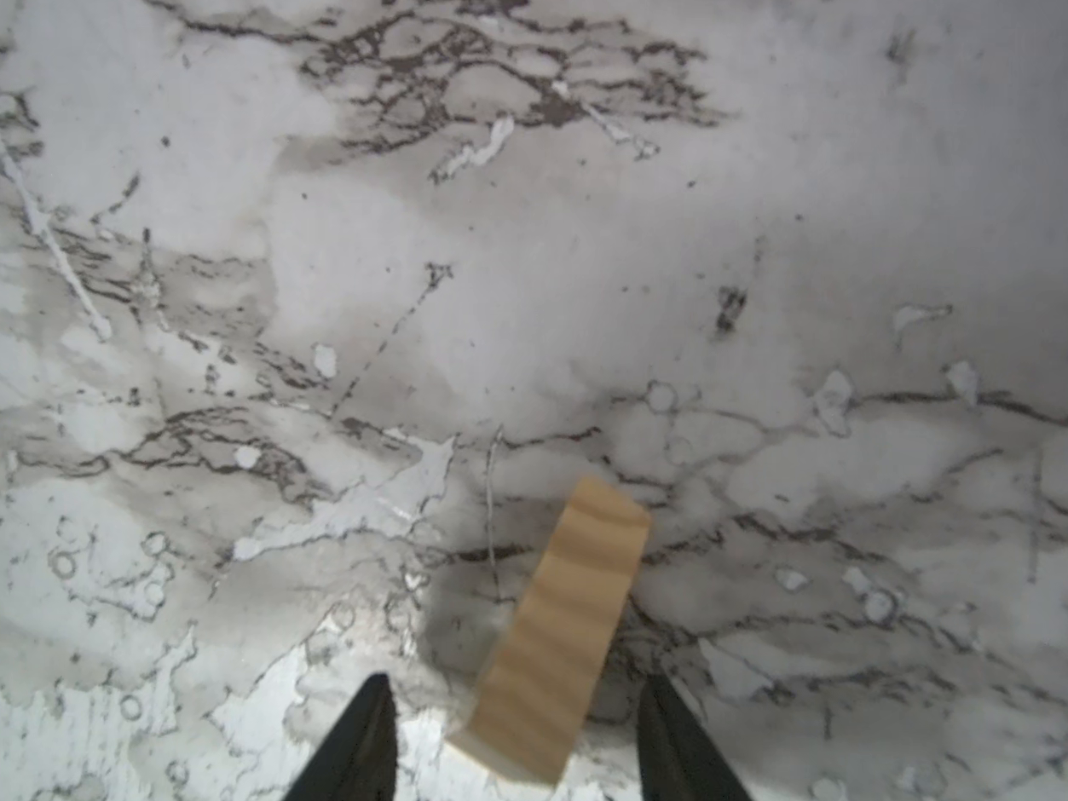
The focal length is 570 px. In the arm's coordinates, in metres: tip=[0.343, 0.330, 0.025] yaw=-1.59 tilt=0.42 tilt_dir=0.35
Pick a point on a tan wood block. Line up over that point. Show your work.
Tan wood block: at (559, 636)
Spot straight below the gripper: (523, 674)
Error right in the image ≈ 0.009 m
Error up in the image ≈ 0.016 m
Image right, in the arm's axes = (cos(yaw), sin(yaw)) = (cos(-1.59), sin(-1.59)) = (-0.019, -1.000)
Image up, in the arm's axes = (-sin(yaw), cos(yaw)) = (1.000, -0.019)
Move = error right × image right + error up × image up = 0.009 × (-0.019, -1.000) + 0.016 × (1.000, -0.019) = (0.016, -0.009) m
Goal = tip + move = (0.343, 0.330) + (0.016, -0.009) = (0.359, 0.321) m
Length of the move = √(0.016² + (-0.009)²) = 0.018 m
Already lined up (within 0.02 m)? 0.018 < 0.02, so yes
